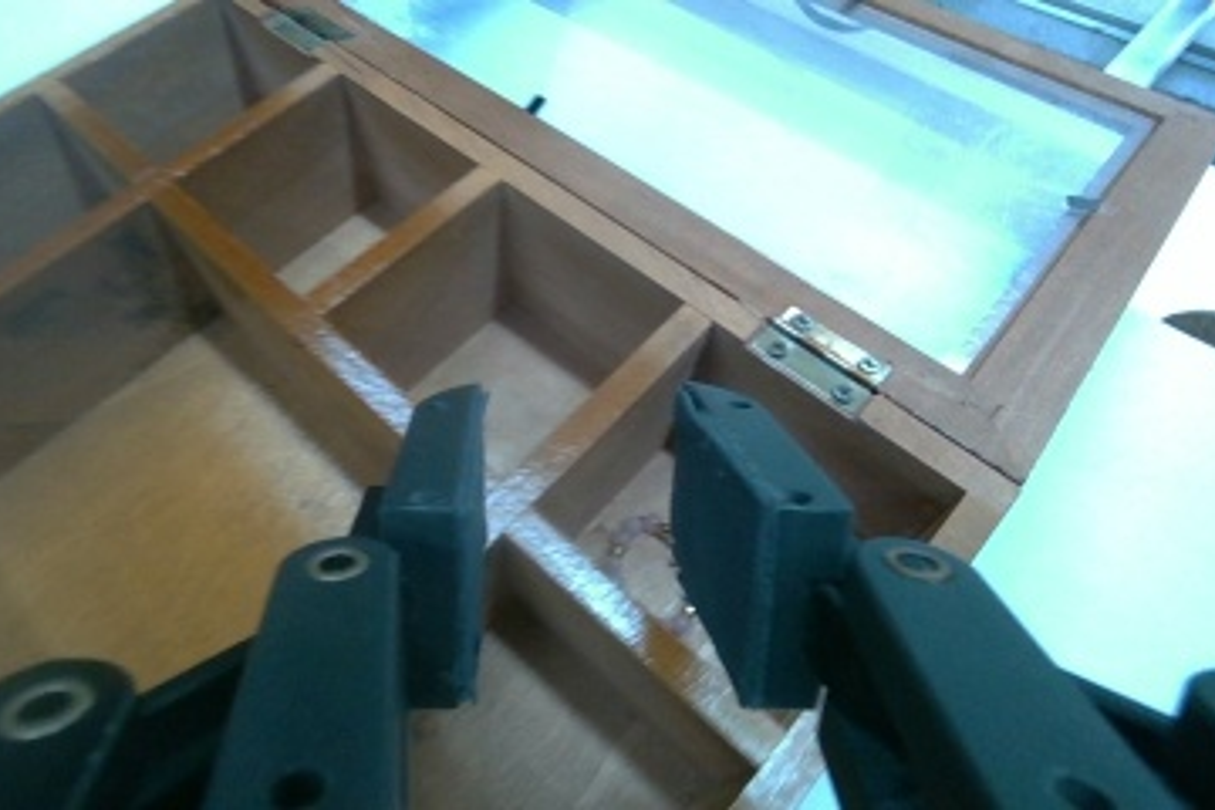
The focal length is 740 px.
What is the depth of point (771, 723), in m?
0.11
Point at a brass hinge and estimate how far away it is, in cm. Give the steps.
Position in the image: (811, 356)
Endpoints: (768, 326), (874, 394)
Span in the image = √((874 − 768)² + (394 − 326)²) = 126 px
Real span ≈ 2.4 cm
Distance = focal length × real span ÷ span in the image = 740 × 2.4 ÷ 126 = 14.1 cm
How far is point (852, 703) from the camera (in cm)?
6.8
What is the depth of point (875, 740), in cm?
6.5
